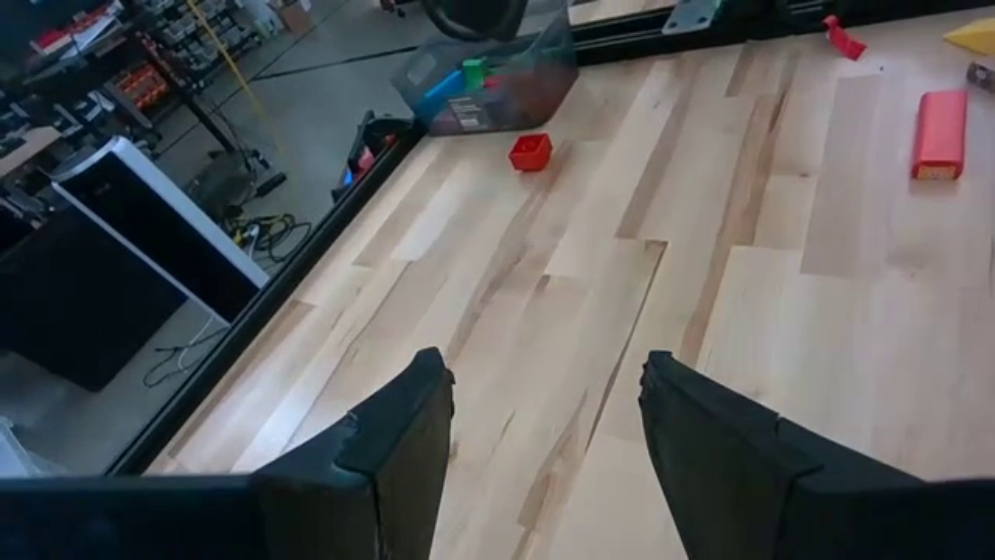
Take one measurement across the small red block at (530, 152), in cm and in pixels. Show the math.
Physical span ≈ 4.0 cm
Endpoints: (510, 152), (551, 152)
Span in pixels = 551 - 510 = 41 px
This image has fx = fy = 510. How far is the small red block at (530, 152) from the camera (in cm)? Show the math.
Depth = focal length * physical span / span in pixels = 510 * 4.0 / 41 = 49.8 cm
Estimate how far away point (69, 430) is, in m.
2.112
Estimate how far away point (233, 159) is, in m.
3.178
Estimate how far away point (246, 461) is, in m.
0.389
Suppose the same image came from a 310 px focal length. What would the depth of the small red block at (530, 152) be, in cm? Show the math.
Depth = focal length * physical span / span in pixels = 310 * 4.0 / 41 = 30.2 cm
